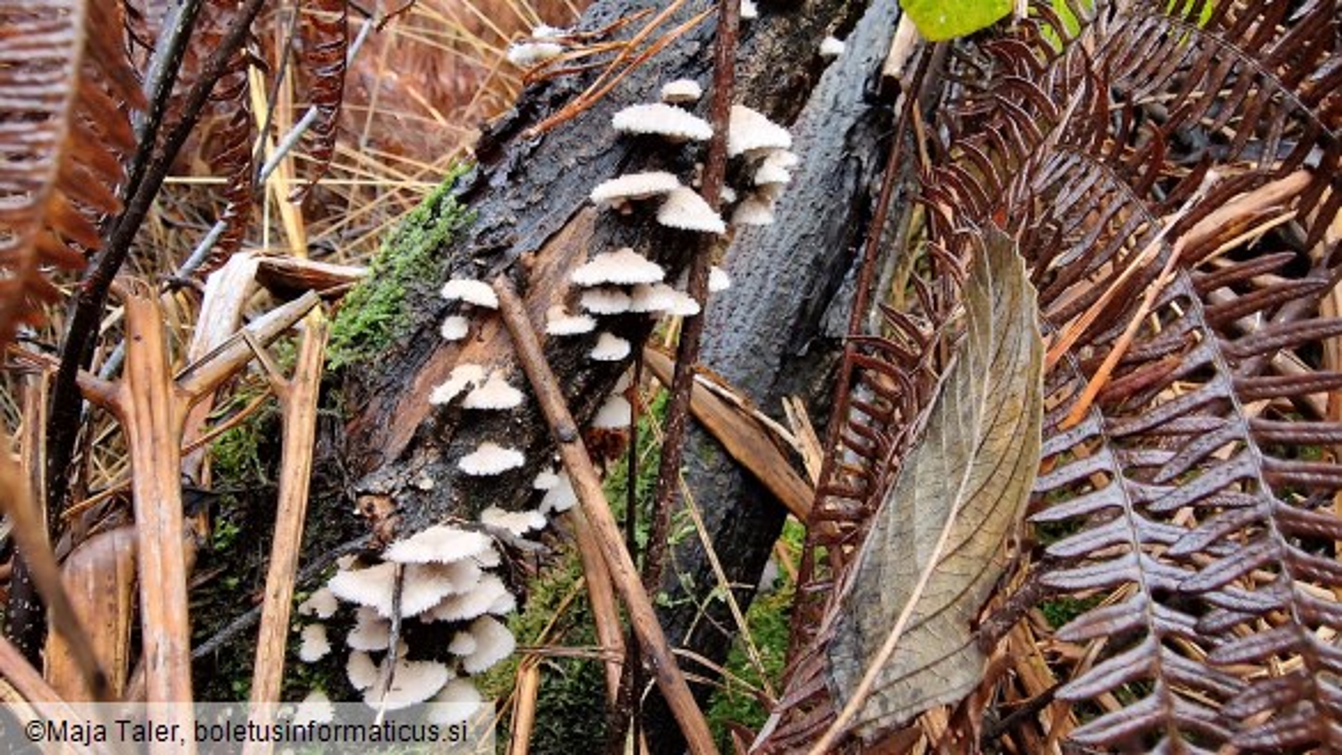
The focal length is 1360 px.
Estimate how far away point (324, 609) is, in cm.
28.0
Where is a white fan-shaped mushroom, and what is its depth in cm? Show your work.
Pixel: (437, 547)
Edges: (384, 551), (489, 542)
Span in pixels = √((489 − 384)² + (551 − 542)²) = 105 px
True span ≈ 2.1 cm
Distance = focal length × true span ÷ span in pixels = 1360 × 2.1 ÷ 105 = 27.2 cm
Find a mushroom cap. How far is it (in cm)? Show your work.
Pixel: (386, 584)
Edges: (329, 586), (453, 588)
Span in pixels = √((453 − 329)² + (588 − 586)²) = 124 px
True span ≈ 2.5 cm
Distance = focal length × true span ÷ span in pixels = 1360 × 2.5 ÷ 124 = 27.4 cm
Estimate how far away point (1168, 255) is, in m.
0.247
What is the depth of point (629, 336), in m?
0.297
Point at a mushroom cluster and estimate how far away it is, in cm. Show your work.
Pixel: (427, 600)
Edges: (310, 696), (556, 480)
Span in pixels = √((556 − 310)² + (696 − 480)²) = 327 px
True span ≈ 6.6 cm
Distance = focal length × true span ÷ span in pixels = 1360 × 6.6 ÷ 327 = 27.4 cm
